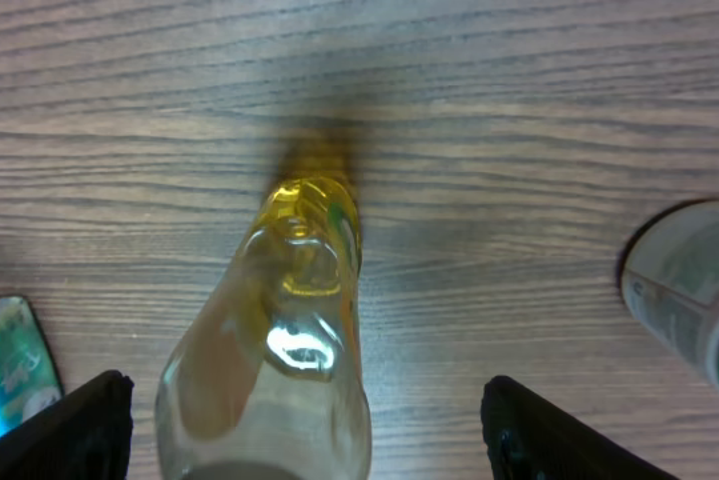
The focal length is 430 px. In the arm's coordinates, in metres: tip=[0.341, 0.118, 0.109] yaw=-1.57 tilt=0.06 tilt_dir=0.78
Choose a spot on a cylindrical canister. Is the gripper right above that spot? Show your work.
Cylindrical canister: at (683, 275)
Going straight down, the gripper lands at: (316, 396)
Gap right in the image ≈ 0.138 m
Gap up in the image ≈ -0.006 m (measured parallel to the ground, though from here the point appears above the landing spot)
Image right, in the arm's axes = (cos(yaw), sin(yaw)) = (cos(-1.57), sin(-1.57)) = (0.001, -1.000)
Image up, in the arm's axes = (-sin(yaw), cos(yaw)) = (1.000, 0.001)
Move = gap right × image right + gap up × image up = 0.138 × (0.001, -1.000) + (-0.006) × (1.000, 0.001) = (-0.006, -0.138) m
Target = tip + move = (0.341, 0.118) + (-0.006, -0.138) = (0.335, -0.020) m
Distance to move = √((-0.006)² + (-0.138)²) = 0.138 m
Lined up (within 0.02 m)? 0.138 ≥ 0.02, so no
